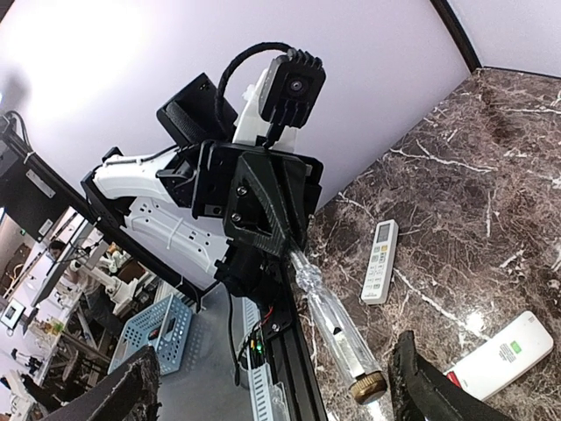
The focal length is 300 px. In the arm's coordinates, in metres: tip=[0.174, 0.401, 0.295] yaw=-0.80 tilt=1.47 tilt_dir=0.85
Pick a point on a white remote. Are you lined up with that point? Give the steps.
White remote: pixel (380, 263)
Where the gripper would land, going straight down: below the picture
Error right in the picture ≈ -0.005 m
Error up in the picture ≈ 0.274 m
Picture right, in the arm's axes = (cos(yaw), sin(yaw)) = (cos(-0.80), sin(-0.80)) = (0.697, -0.717)
Picture up, in the arm's axes = (-sin(yaw), cos(yaw)) = (0.717, 0.697)
Move = error right · picture right + error up · picture up = -0.005 · (0.697, -0.717) + 0.274 · (0.717, 0.697) = (0.193, 0.195) m
Target = tip + move = (0.174, 0.401) + (0.193, 0.195) = (0.367, 0.596) m
Length of the move = √(0.193² + 0.195²) = 0.274 m
Lined up (within 0.02 m)? 0.274 ≥ 0.02, so no
